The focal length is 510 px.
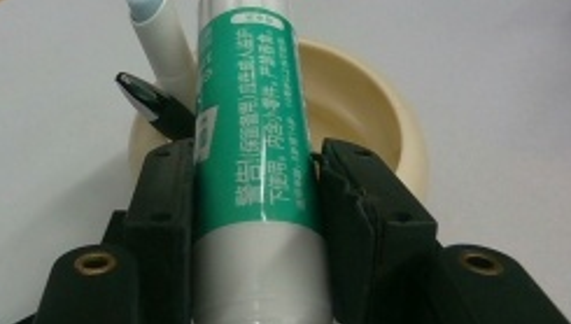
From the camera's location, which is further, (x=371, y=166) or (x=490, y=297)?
(x=371, y=166)

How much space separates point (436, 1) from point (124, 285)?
36.3 cm

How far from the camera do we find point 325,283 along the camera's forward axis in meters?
0.087

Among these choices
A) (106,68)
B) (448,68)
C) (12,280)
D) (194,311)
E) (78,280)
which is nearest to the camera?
(78,280)

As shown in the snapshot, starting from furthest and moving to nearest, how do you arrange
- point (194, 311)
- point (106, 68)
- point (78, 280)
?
point (106, 68)
point (194, 311)
point (78, 280)

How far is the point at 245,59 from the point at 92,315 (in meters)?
0.060

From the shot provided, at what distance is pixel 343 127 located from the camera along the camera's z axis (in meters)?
0.213

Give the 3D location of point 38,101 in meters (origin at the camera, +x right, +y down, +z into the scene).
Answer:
(-0.143, -0.035, 0.276)

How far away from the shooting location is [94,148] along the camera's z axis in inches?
10.45

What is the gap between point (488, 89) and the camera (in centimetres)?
33.4

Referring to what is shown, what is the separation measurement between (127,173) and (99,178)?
0.015 m

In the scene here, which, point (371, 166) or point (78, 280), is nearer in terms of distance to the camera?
point (78, 280)

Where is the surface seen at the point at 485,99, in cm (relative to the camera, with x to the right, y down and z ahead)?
(12.0, -3.8, 33.0)

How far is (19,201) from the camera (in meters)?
0.241

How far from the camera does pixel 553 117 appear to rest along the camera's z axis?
32.9 cm

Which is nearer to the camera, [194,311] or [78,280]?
[78,280]

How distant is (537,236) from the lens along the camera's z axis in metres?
0.279

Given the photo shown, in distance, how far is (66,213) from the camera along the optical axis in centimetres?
24.2

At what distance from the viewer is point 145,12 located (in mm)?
127

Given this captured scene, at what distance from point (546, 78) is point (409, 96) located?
95 mm

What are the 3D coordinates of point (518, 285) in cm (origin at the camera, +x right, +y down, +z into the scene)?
(3.0, 1.6, 7.2)

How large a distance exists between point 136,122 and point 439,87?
0.219 meters

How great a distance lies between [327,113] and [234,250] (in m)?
0.136
